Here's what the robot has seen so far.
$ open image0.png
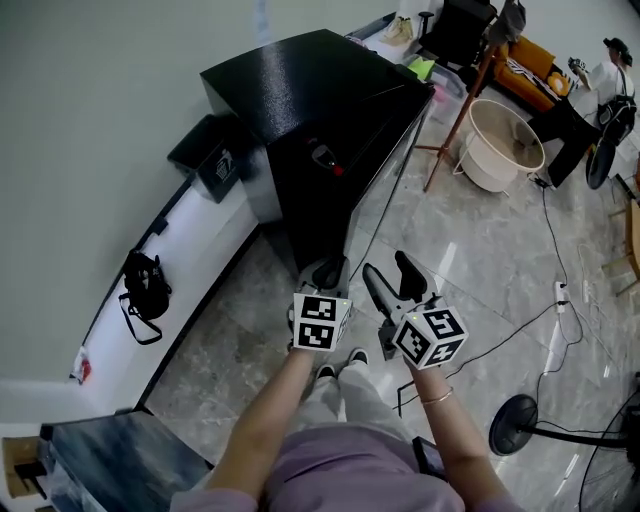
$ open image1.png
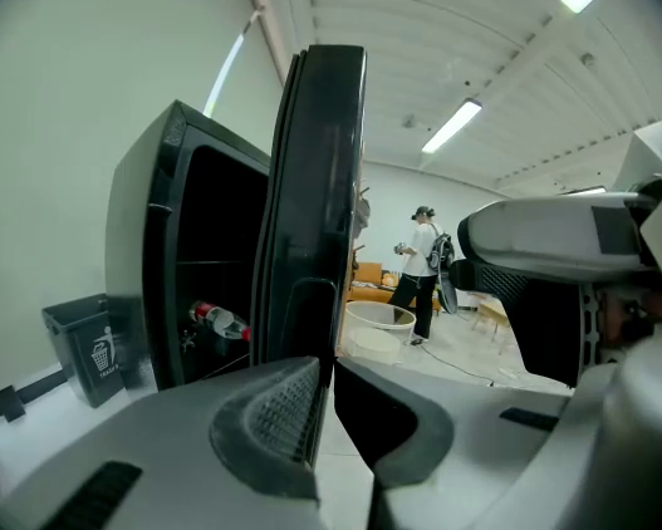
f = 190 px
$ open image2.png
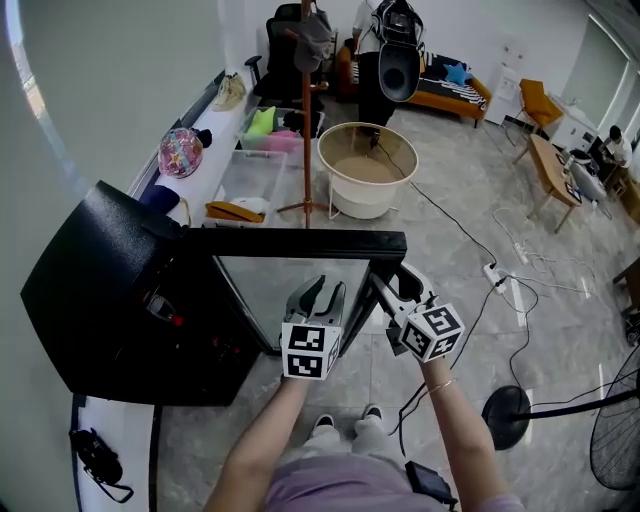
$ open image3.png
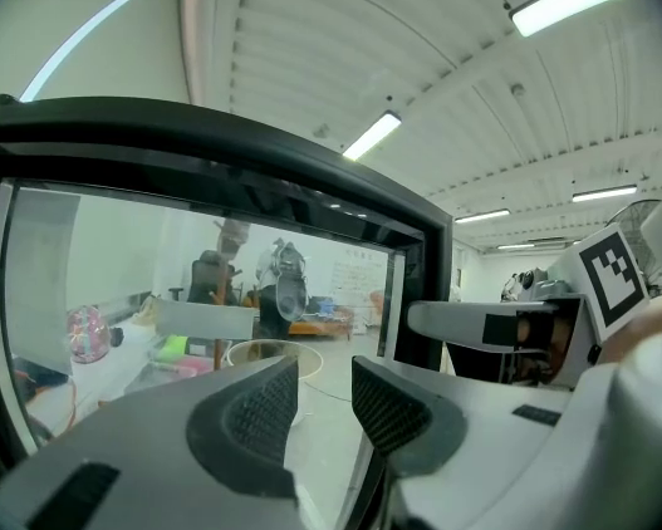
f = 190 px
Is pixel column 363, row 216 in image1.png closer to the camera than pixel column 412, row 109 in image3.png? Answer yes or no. yes
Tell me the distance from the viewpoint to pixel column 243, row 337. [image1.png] 40.2cm
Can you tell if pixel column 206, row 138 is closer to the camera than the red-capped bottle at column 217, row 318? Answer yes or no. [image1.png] yes
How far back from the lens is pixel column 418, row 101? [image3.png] 153.0cm
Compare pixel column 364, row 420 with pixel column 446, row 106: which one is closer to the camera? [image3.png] pixel column 364, row 420
